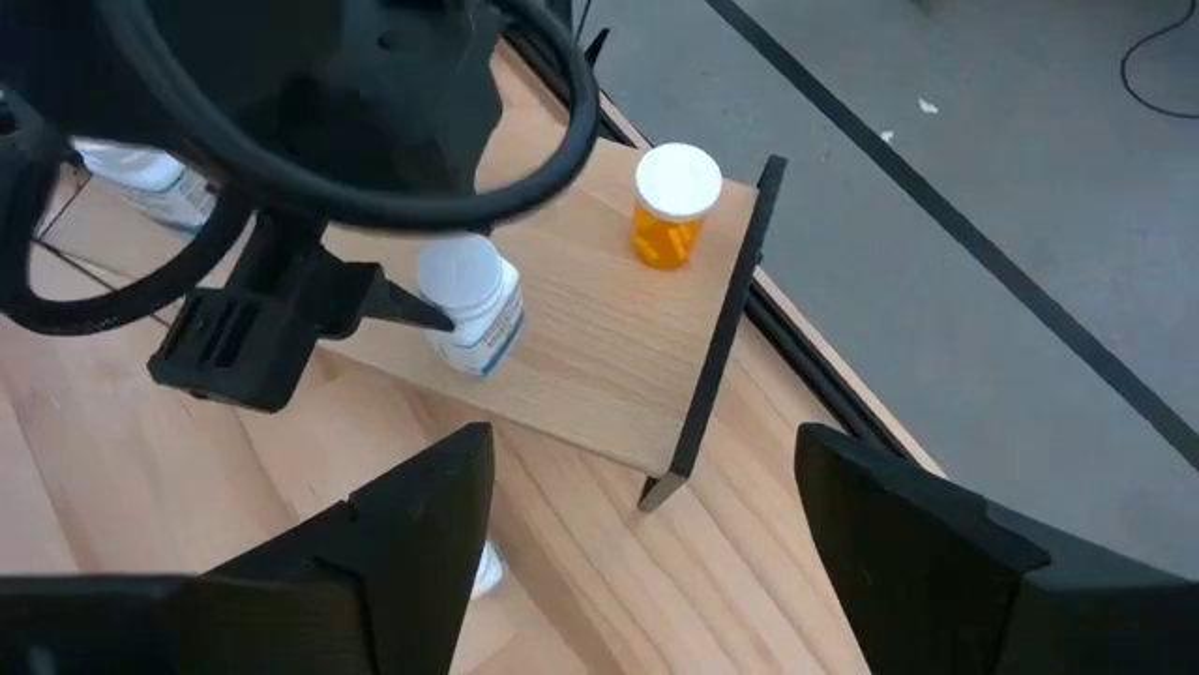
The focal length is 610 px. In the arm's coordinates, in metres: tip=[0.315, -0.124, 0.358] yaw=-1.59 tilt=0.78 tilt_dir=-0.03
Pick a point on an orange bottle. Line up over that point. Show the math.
Orange bottle: pixel (671, 207)
Going straight down, the gripper lands at: (605, 569)
Gap right in the image ≈ 0.029 m
Gap up in the image ≈ 0.160 m
Image right, in the arm's axes = (cos(yaw), sin(yaw)) = (cos(-1.59), sin(-1.59)) = (-0.019, -1.000)
Image up, in the arm's axes = (-sin(yaw), cos(yaw)) = (1.000, -0.019)
Move = gap right × image right + gap up × image up = 0.029 × (-0.019, -1.000) + 0.160 × (1.000, -0.019) = (0.159, -0.032) m
New position = tip + move = (0.315, -0.124) + (0.159, -0.032) = (0.474, -0.156) m
Distance to move = √(0.159² + (-0.032)²) = 0.162 m
Already lined up (within 0.02 m)? 0.162 ≥ 0.02, so no
